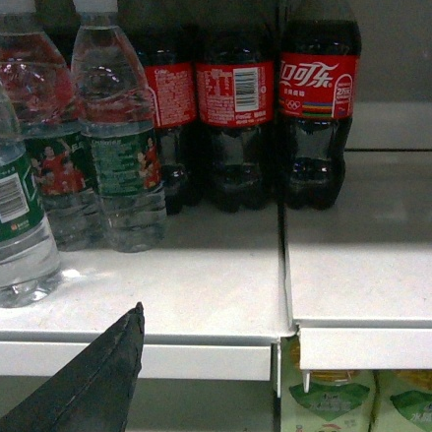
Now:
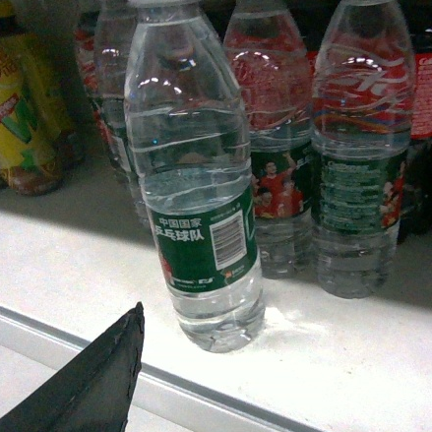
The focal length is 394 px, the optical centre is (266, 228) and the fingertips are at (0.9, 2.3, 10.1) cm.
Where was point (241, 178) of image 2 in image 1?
[13, 147]
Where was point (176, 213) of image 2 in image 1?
out of view
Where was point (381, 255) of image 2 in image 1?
[152, 213]
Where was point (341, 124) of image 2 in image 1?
[96, 112]
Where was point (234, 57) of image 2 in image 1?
[2, 69]
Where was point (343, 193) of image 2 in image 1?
[108, 163]
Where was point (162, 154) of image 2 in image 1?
out of view
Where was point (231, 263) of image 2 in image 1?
[15, 217]
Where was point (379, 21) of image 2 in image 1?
[110, 40]
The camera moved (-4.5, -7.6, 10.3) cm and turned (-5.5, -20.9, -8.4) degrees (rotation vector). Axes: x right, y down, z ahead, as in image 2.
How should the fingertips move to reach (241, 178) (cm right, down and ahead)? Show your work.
Match in image 1: (13, 147)
Lens distortion: small
With the camera's turn undone = (13, 147) rotated by (5.5, 20.9, 8.4) degrees = (194, 98)
Shift in y = 98 - 178 = -80 px
Pixels from centre = 98 - 228 = -130 px
Depth = (focal length · move down - pixels from centre · move ahead) / shift = (394 · (-7.6) - (-130) · 10.3) / (-80) = (-2994.4 - (-1339)) / (-80) = -1655.4 / (-80) = 20.7 cm
Right of the camera = (x - centre x) · depth / focal length = (241 - 266) · 20.7 / 394 = -1.3 cm
Down from the camera = (y - centre y) · depth / focal length = (178 - 228) · 20.7 / 394 = -2.6 cm
From the fingertips = (right, down, depth) - fingertips = (-1.3, -2.6, 20.7) - (0.9, 2.3, 10.1) = (-2.2, -4.9, 10.6) cm
If I closed now, would that point be between the fingertips? no
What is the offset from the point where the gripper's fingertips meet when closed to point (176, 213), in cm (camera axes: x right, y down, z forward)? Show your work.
Match in image 1: out of view, so can't triangulate
Depth by eye ≈ 19.6 cm
Right of the camera = (x - centre x) · depth / focal length = (176 - 266) · 19.6 / 394 = -4.5 cm
Down from the camera = (y - centre y) · depth / focal length = (213 - 228) · 19.6 / 394 = -0.7 cm
From the fingertips = (right, down, depth) - fingertips = (-4.5, -0.7, 19.6) - (0.9, 2.3, 10.1) = (-5.4, -3.0, 9.5) cm
If I closed now, would that point be between the fingertips? no
